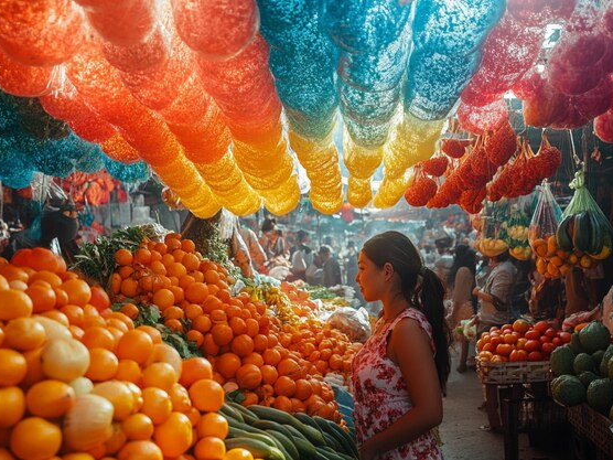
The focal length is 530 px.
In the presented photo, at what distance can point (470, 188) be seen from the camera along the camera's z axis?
16.0 ft

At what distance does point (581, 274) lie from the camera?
6.16 m

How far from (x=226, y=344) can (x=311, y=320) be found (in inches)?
96.5

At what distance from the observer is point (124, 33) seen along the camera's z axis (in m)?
1.45

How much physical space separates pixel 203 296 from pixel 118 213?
5.07 metres

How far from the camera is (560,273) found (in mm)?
5309

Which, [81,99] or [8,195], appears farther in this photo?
[8,195]

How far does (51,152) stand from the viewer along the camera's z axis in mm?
2976

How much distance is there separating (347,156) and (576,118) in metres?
1.35

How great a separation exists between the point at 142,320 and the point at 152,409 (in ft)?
4.96

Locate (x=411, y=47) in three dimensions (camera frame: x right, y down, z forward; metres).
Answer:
(0.42, -0.73, 2.10)

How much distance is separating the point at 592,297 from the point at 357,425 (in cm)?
478

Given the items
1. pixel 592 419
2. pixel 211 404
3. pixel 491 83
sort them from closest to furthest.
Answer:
pixel 211 404, pixel 491 83, pixel 592 419

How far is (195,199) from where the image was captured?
3.92m

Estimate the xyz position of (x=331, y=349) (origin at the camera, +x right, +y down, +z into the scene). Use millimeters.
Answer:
(205, 980, 4325)

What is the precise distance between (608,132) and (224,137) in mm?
2069

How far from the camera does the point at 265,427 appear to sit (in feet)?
6.95

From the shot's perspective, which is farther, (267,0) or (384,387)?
(384,387)

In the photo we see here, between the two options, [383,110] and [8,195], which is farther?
[8,195]

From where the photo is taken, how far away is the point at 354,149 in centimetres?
330

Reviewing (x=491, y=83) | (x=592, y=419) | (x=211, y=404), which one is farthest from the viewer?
(x=592, y=419)

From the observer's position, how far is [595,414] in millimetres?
3236

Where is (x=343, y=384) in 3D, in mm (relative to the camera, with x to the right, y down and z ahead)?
(272, 1133, 3857)
